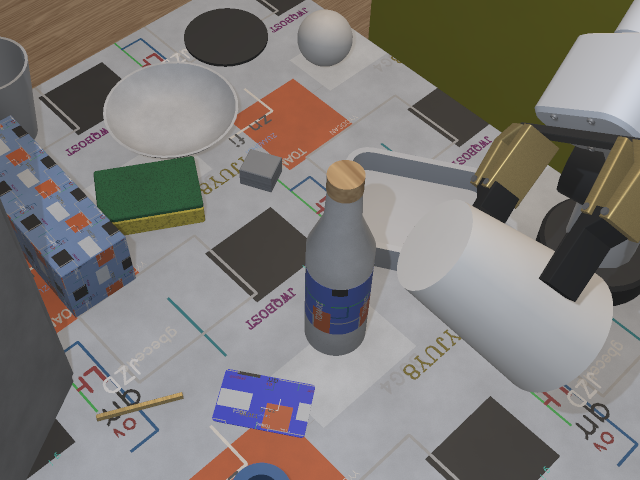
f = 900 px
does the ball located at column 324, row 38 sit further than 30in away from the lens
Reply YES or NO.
YES

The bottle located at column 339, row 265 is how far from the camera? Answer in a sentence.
I'd say 29.1in.

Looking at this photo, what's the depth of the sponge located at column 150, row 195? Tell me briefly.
Depth: 36.5in.

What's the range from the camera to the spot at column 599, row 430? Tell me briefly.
Close to 32.2in.

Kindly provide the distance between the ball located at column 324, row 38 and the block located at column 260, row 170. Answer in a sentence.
The distance is about 7.6in.

